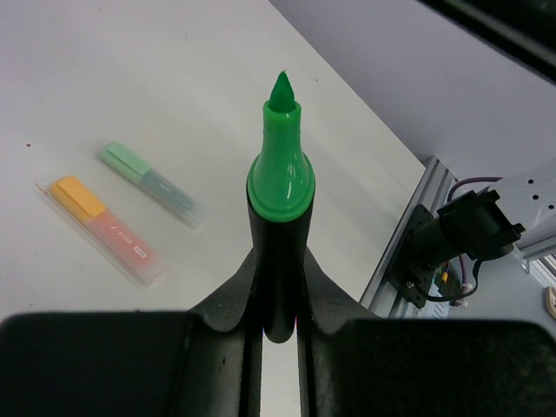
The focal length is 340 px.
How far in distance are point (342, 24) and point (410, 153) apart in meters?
0.302

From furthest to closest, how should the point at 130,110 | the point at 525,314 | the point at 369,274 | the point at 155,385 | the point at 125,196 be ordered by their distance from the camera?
the point at 525,314 > the point at 369,274 > the point at 130,110 > the point at 125,196 > the point at 155,385

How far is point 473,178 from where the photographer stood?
28.81 inches

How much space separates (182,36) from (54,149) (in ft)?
0.892

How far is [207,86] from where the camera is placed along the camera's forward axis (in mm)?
460

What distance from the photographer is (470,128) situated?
2.242ft

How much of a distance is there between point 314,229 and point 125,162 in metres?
0.233

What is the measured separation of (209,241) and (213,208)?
1.62 inches

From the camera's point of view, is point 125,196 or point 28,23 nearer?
point 125,196

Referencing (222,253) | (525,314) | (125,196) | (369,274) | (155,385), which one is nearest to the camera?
(155,385)

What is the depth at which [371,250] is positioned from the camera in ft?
1.574

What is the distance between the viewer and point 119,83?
381mm

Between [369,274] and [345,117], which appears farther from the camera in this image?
[345,117]

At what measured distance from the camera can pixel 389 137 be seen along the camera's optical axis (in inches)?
26.94

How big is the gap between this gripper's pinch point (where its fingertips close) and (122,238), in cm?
19.2

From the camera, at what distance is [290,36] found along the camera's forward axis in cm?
66.5

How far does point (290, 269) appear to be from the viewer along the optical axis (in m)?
0.093

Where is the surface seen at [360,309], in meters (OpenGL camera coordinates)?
(0.019, -0.024, -0.083)

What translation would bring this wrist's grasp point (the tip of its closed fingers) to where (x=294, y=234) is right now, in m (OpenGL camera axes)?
(0.005, 0.012, 0.066)

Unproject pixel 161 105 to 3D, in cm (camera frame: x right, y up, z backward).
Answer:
(-14.4, 12.3, -39.9)

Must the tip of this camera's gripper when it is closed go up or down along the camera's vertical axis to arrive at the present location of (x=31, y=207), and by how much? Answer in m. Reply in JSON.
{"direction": "up", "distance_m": 0.021}

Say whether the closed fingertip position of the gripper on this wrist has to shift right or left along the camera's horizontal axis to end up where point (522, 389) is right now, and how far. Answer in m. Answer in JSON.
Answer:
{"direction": "right", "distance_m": 0.023}

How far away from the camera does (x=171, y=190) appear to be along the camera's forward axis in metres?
0.336

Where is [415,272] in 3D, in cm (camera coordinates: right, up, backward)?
(18.8, -8.9, -48.1)

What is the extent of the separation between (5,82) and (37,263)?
0.599ft

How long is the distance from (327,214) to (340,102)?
27.9 centimetres
